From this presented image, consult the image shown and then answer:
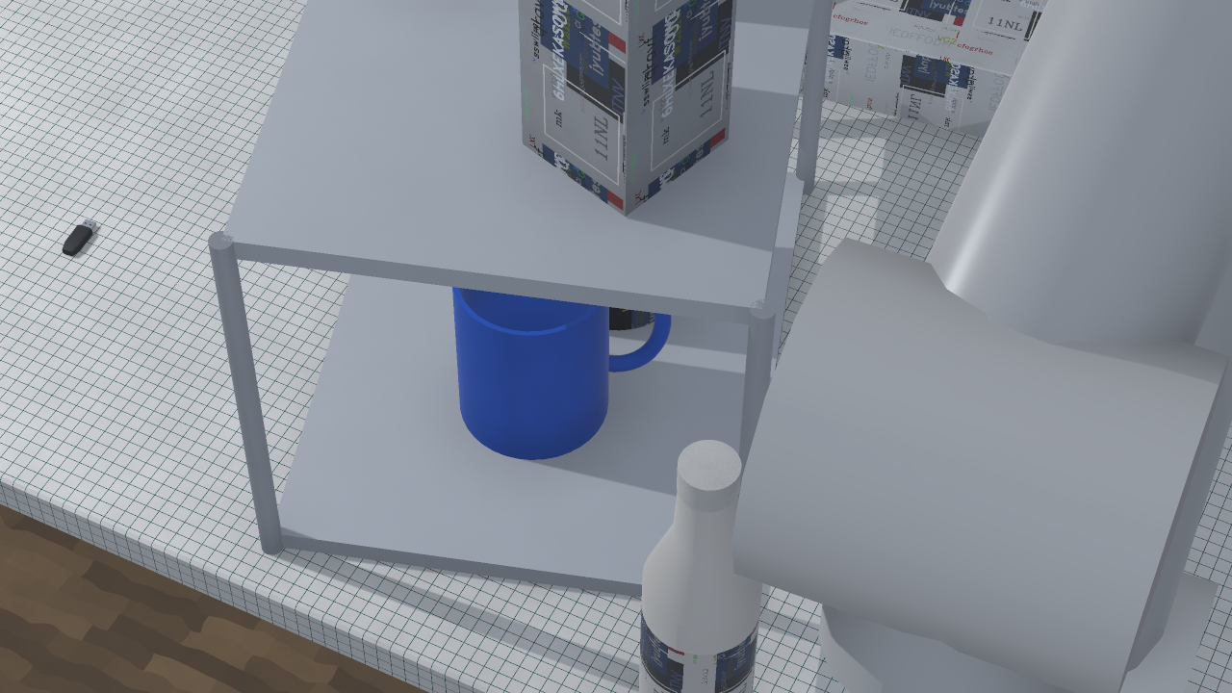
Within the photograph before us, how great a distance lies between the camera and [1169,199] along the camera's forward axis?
2.331 feet

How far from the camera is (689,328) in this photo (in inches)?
58.69

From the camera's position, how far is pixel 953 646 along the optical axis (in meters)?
0.725

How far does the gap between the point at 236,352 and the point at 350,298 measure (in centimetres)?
24.9

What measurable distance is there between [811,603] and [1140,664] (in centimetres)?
25.3

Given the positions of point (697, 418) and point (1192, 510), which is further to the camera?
point (697, 418)

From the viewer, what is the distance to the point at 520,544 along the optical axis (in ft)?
4.549

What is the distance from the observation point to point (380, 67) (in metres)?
1.282

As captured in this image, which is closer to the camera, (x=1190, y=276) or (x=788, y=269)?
(x=1190, y=276)

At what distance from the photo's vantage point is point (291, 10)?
169.0 cm

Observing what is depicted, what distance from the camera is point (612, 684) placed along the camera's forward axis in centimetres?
134.2

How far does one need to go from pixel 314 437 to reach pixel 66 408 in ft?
0.507

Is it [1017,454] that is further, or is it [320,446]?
[320,446]

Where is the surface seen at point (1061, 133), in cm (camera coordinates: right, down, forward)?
(13.0, -6.2, 71.8)

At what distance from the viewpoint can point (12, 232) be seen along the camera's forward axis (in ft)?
5.100

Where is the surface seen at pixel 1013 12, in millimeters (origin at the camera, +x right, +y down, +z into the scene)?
(260, -219, 1606)

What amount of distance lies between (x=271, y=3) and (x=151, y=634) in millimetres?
746

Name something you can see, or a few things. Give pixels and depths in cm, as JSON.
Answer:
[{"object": "bottle", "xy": [700, 586], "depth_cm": 118.9}, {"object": "plug", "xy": [78, 238], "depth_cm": 154.3}]
